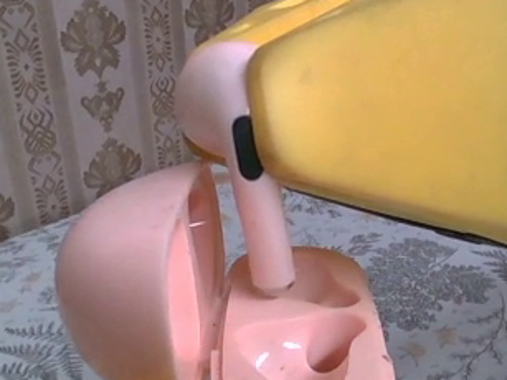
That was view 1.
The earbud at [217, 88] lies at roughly 0.08 meters from the camera.
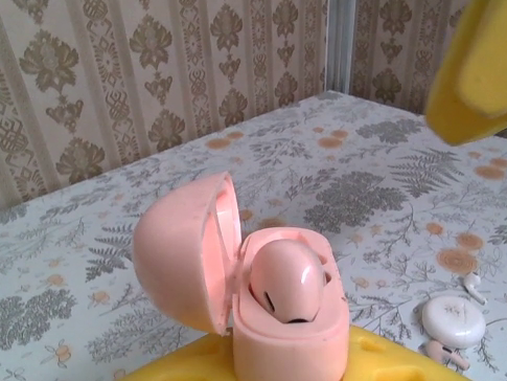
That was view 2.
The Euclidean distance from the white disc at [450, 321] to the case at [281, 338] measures 0.31 meters.
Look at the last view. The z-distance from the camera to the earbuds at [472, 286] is 0.37 meters.
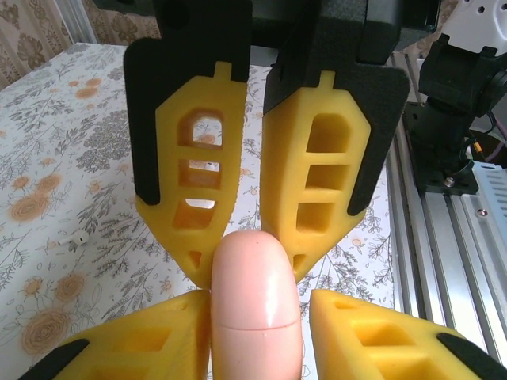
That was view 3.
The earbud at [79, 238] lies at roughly 0.34 meters from the camera.
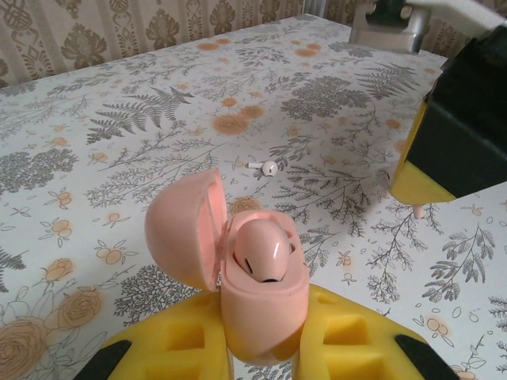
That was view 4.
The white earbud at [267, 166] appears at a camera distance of 0.31 meters.
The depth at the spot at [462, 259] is 0.25 meters.
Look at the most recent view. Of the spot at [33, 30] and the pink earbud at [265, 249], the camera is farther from the spot at [33, 30].
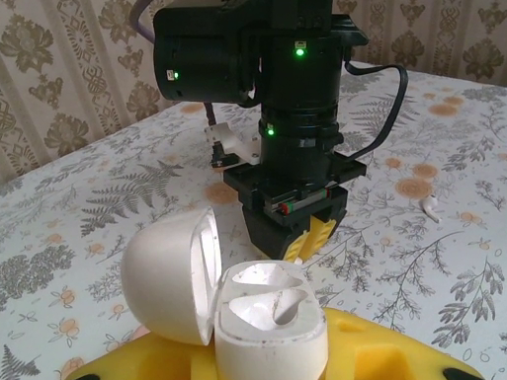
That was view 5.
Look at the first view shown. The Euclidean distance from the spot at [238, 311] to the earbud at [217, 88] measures 0.03 meters.
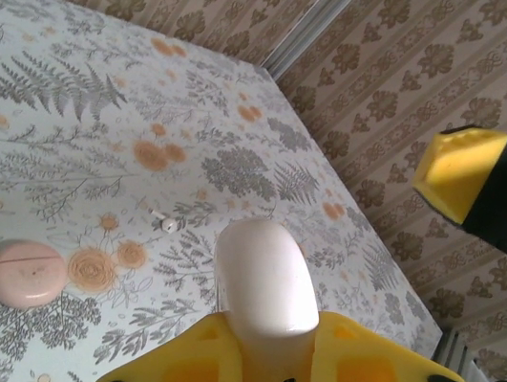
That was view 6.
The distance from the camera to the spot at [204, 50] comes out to 0.74 meters.
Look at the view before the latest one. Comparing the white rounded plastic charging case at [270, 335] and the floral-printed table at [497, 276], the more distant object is the floral-printed table.
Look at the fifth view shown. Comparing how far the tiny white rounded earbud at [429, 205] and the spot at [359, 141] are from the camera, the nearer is the tiny white rounded earbud at [429, 205].
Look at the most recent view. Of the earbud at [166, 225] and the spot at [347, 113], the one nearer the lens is the earbud at [166, 225].
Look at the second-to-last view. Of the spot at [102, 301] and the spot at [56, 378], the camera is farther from the spot at [102, 301].
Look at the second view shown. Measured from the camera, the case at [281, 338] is 0.06 meters away.
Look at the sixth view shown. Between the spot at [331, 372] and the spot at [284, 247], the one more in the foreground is the spot at [331, 372].
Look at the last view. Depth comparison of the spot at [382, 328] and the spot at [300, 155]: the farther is the spot at [300, 155].
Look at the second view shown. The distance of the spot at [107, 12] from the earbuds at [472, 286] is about 0.54 meters.
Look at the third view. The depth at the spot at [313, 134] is 0.09 meters.
